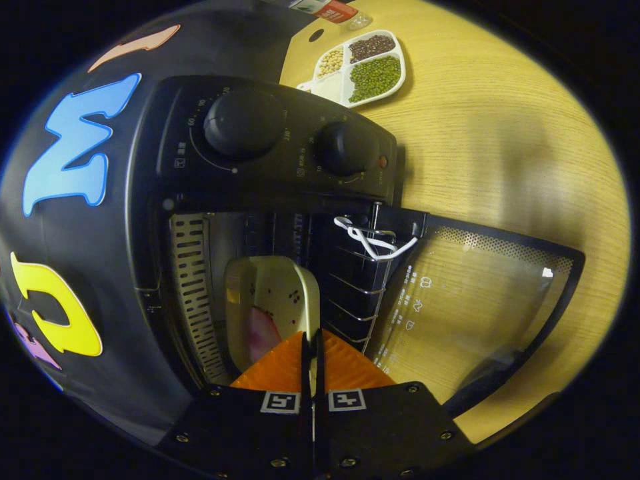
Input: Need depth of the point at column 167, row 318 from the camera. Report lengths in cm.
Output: 8.1 cm
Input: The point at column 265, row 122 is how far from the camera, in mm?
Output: 76 mm
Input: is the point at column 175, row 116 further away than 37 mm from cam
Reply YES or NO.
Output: YES
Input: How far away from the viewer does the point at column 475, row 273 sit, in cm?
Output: 12.0 cm
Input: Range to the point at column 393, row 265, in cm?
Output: 13.3 cm
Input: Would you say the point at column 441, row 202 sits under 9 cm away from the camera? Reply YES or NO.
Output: NO
